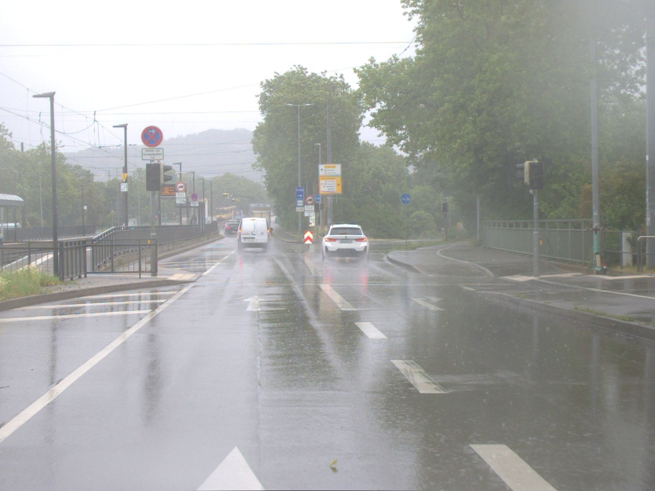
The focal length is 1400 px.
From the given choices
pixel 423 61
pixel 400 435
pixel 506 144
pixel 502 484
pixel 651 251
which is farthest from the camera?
pixel 423 61

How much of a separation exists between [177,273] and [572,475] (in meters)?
31.5

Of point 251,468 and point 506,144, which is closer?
point 251,468

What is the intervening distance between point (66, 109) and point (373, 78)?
113 feet

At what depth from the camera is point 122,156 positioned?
37.7 metres

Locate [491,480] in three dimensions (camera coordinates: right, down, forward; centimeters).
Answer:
(99, 141, 853)

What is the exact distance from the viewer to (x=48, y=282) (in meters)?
28.9

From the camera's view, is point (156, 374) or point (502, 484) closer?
point (502, 484)

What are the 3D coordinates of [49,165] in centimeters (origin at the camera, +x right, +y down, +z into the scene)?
(-744, -214, 3740)

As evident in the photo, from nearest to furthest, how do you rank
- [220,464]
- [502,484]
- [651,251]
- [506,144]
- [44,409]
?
[502,484] < [220,464] < [44,409] < [651,251] < [506,144]

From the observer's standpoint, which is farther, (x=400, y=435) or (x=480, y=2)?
(x=480, y=2)

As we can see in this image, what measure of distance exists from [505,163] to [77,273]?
111 ft

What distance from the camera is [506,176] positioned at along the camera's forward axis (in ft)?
212

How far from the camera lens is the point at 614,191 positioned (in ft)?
127

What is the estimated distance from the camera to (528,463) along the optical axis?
30.1 ft

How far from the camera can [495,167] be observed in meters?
65.4

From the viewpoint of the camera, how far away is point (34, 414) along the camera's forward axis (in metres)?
11.3

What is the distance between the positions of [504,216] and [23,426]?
2316 inches

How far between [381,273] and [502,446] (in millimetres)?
43855

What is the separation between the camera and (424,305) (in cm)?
7484

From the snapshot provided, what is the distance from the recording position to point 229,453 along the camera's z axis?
9496mm

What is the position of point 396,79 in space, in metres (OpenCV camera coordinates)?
(3.29, -7.80, 66.40)

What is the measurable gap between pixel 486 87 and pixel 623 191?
29.8 meters
